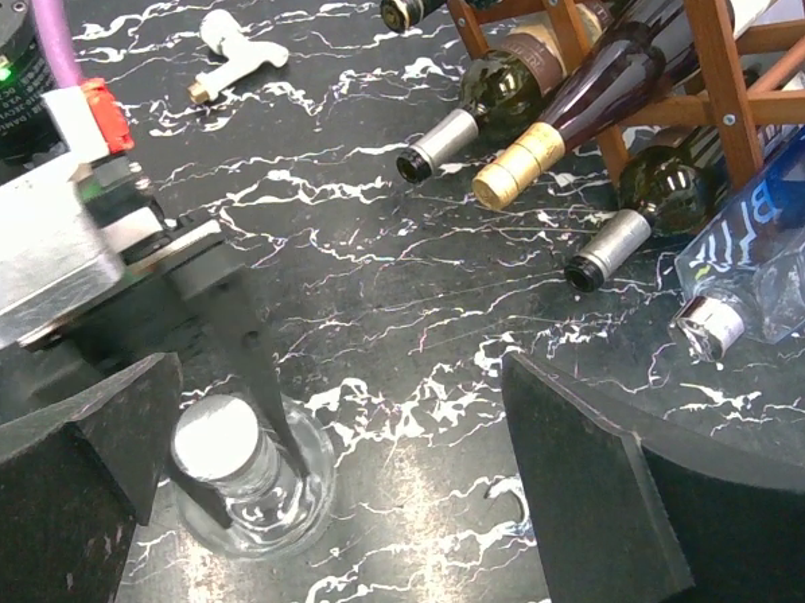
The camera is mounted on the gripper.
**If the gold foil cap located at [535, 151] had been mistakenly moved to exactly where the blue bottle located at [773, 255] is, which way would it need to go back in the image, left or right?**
Left

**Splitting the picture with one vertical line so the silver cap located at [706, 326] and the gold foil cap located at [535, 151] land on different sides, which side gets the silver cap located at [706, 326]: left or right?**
Right

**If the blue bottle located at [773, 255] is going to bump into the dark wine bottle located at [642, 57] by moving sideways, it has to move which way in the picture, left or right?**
Left

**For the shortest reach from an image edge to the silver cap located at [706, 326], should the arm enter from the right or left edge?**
Right

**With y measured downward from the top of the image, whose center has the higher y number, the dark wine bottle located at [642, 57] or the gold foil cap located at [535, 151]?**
The gold foil cap

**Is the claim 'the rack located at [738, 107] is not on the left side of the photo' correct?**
Yes

